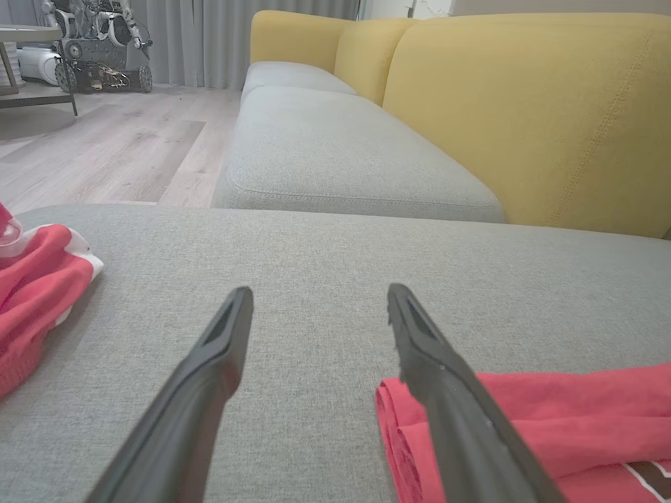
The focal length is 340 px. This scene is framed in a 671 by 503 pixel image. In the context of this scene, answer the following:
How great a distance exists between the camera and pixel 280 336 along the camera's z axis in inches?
9.35

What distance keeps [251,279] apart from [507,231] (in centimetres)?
34.8

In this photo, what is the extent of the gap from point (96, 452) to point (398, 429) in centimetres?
15.7

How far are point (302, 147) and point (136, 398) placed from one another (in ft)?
1.96

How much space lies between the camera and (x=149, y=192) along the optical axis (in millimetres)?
1246

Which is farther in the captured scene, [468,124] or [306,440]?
[468,124]

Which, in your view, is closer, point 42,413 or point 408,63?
point 42,413

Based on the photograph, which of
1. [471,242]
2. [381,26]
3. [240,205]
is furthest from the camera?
[381,26]

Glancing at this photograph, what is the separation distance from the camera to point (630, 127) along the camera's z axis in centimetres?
55.4

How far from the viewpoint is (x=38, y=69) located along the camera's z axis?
8.248ft

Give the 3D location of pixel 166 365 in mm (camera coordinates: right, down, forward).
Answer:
(-107, 72, 206)

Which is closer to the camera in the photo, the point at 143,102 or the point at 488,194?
the point at 488,194

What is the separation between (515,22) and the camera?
31.80 inches

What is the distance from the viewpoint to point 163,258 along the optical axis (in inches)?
11.84

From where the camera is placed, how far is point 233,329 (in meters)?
0.08

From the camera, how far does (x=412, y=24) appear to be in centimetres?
143.0

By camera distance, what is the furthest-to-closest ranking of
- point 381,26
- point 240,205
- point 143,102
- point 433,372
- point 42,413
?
point 143,102, point 381,26, point 240,205, point 42,413, point 433,372

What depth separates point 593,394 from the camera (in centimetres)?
20.7

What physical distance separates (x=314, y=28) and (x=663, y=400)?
2849mm

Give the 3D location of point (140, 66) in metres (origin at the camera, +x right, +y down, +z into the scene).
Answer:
(-1.624, -1.543, 2.768)

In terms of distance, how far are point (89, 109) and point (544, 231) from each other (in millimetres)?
2676

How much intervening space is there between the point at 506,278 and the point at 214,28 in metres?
3.70

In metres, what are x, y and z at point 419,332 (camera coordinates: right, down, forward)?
(0.021, 0.020, 0.086)
